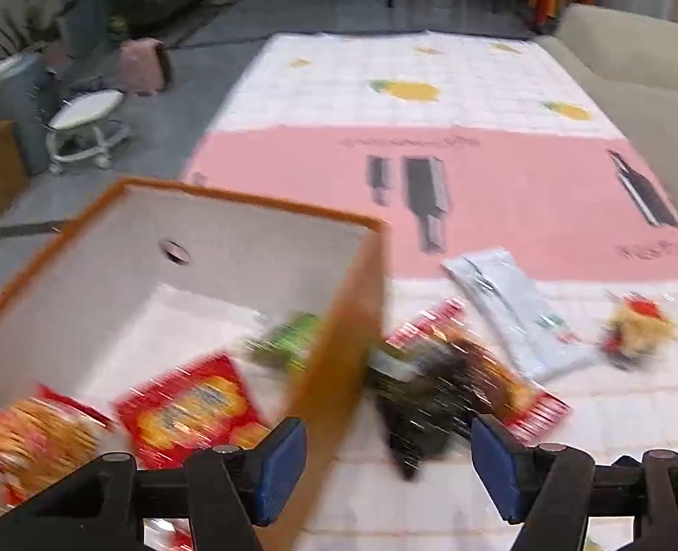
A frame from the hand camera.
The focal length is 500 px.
* **further back: the dark packet at pixel column 420, row 397 or the spot at column 608, row 71:** The spot at column 608, row 71
* **the open orange box at pixel column 349, row 322 depth value:** 25.6 centimeters
* **the spot at column 130, row 56 distance from viewpoint:** 173.5 centimeters
* **the spot at column 116, row 55 range from camera:** 235.9 centimeters
* **patterned pink-and-white mat pixel:** column 521, row 195
* **more distant: the spot at column 156, row 60 or the small yellow-and-red snack at pixel column 639, row 329:** The spot at column 156, row 60
